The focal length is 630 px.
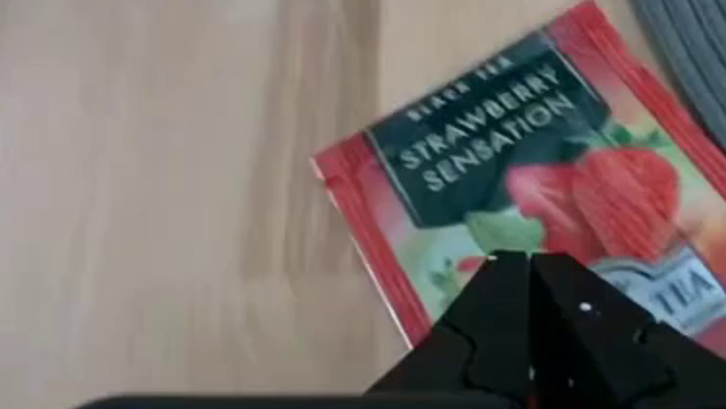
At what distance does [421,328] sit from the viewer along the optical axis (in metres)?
0.113

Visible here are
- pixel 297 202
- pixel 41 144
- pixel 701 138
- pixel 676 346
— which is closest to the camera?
pixel 676 346

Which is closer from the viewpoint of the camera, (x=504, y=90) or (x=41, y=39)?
(x=504, y=90)

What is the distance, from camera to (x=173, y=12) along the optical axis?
0.508 ft

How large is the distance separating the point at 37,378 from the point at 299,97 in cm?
7.3

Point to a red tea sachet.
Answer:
(589, 194)

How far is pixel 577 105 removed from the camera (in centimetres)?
11.9

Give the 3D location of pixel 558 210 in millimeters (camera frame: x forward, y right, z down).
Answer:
(113, 36, 1)

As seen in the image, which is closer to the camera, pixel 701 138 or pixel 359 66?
pixel 701 138

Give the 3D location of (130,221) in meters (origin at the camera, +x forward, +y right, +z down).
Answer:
(0.137, -0.046, 0.003)

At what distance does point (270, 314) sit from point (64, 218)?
0.169 ft

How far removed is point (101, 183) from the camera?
14.2 centimetres

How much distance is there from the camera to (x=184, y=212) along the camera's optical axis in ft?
0.443

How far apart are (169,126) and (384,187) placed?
5.1 cm

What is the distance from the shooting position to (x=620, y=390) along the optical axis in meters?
0.059

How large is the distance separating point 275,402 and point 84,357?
104mm

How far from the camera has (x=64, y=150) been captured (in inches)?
5.83

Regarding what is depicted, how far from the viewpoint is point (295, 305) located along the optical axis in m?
0.122
